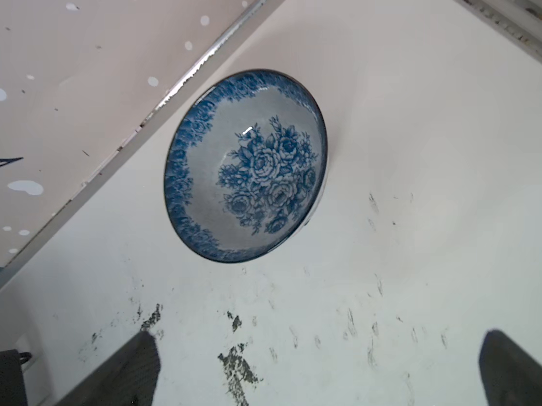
Along the tool's pointing axis, how far past the tip is the blue-flowered bowl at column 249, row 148?
a. 0.174 meters
b. 0.085 meters
Answer: a
Left or right of the claw is the blue-flowered bowl?
a. right
b. left
Answer: b
